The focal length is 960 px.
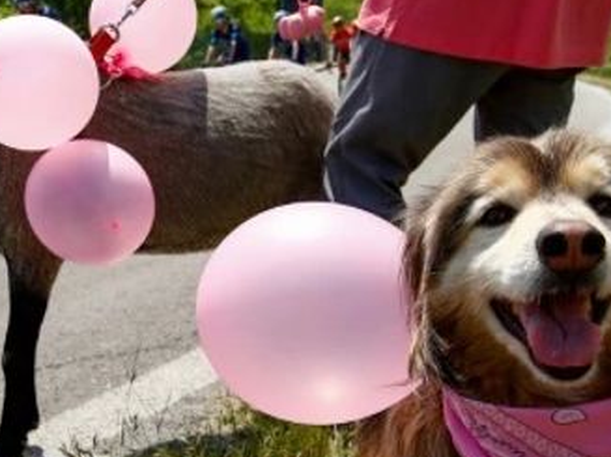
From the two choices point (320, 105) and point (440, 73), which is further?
point (320, 105)

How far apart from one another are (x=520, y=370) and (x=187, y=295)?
142 inches

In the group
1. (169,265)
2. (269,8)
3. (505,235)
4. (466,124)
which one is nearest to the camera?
(505,235)

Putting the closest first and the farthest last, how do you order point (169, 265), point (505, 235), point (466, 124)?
1. point (505, 235)
2. point (169, 265)
3. point (466, 124)

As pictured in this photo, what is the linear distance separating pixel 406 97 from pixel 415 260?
0.64 m

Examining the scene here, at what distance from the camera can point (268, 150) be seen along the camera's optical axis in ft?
11.0

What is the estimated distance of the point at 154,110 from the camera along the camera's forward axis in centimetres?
319

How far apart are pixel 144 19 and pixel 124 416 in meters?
1.41

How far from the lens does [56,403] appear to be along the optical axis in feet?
11.9

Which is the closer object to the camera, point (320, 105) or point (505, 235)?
point (505, 235)

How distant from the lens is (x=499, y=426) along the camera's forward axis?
1870mm

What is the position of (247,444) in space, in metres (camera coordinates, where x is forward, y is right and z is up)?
(2.87, -0.17, -0.65)

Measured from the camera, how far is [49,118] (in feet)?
8.67

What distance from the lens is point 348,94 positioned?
2.67 metres

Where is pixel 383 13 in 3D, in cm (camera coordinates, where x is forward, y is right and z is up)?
(254, 19, 54)

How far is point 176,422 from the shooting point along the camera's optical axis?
11.2ft

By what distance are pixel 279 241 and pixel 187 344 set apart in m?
2.56

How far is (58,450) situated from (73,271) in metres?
2.92

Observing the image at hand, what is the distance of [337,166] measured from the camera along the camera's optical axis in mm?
2673

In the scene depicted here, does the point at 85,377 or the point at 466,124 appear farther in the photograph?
the point at 466,124

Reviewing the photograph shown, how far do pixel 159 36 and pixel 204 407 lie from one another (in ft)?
4.46

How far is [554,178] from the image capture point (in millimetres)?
1959

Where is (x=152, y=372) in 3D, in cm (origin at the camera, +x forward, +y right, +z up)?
(404, -65, -61)
